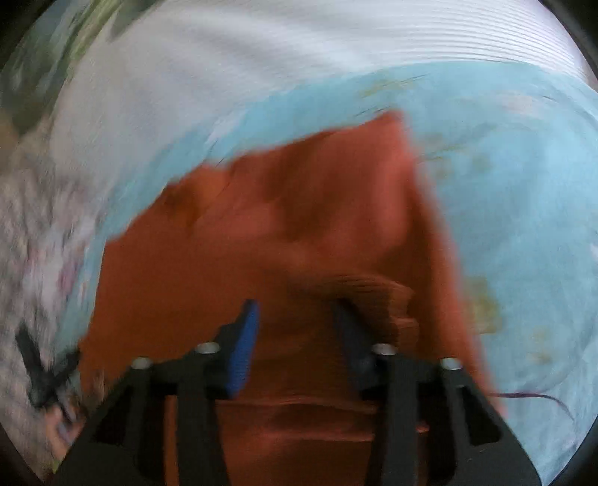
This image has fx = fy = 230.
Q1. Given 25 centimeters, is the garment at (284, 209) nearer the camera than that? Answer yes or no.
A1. Yes.

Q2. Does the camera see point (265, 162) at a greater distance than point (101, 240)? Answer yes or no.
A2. No.

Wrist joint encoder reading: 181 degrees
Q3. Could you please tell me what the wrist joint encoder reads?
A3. The wrist joint encoder reads 181 degrees.

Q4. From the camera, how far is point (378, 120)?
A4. 14.6 centimeters.

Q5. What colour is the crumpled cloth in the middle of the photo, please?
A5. The crumpled cloth is reddish-orange.

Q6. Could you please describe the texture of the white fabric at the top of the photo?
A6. It has a ribbed texture with fine raised lines.

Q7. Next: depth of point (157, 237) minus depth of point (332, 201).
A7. 11.4 centimeters.

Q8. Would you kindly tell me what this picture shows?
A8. A blurry view past dark gripper fingers shows a crumpled reddish-orange cloth lying on light blue patterned fabric, with white fabric behind it.

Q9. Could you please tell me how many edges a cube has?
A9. Twelve edges

